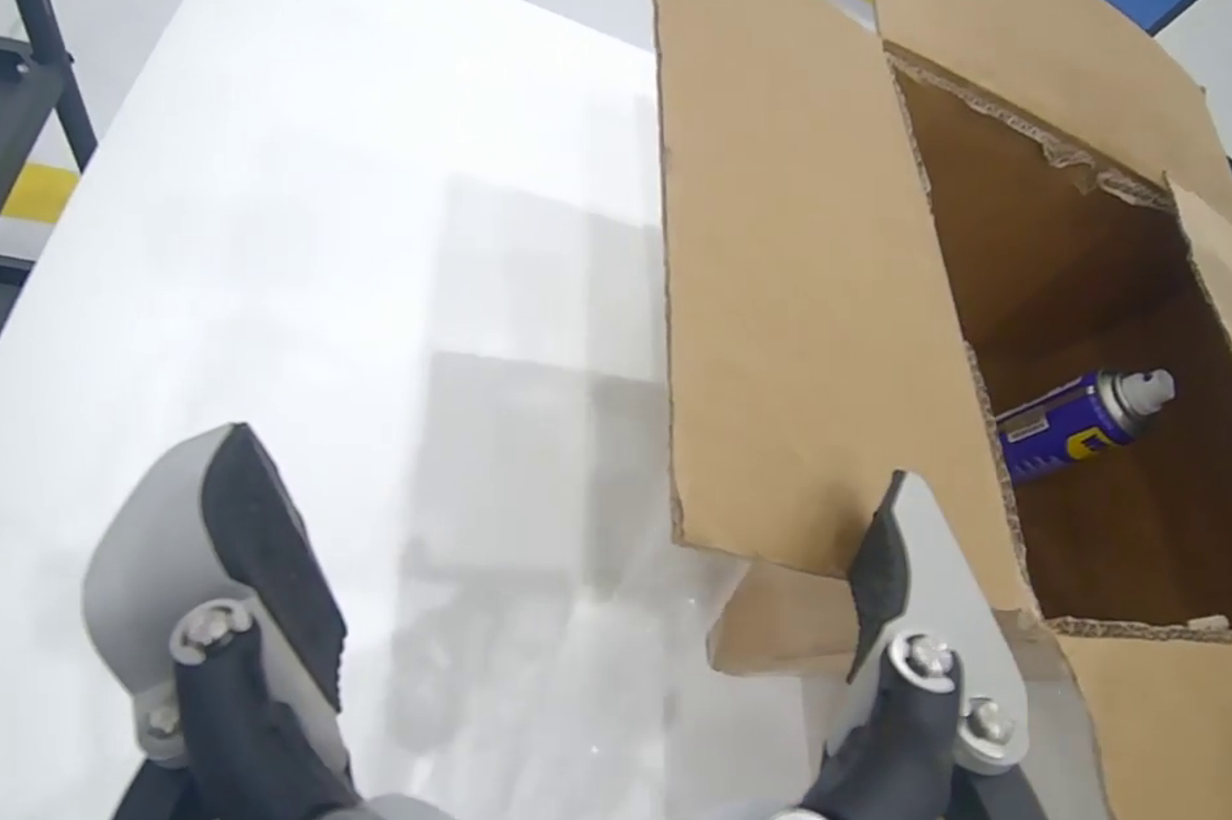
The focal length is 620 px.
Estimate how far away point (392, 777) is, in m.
0.229
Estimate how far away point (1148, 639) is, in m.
0.163
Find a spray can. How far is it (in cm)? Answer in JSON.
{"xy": [1094, 413], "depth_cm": 32.5}
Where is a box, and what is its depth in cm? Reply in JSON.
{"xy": [839, 264], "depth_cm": 16.3}
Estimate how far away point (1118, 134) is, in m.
0.297
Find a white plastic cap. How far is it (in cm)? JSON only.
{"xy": [1146, 393], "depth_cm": 31.3}
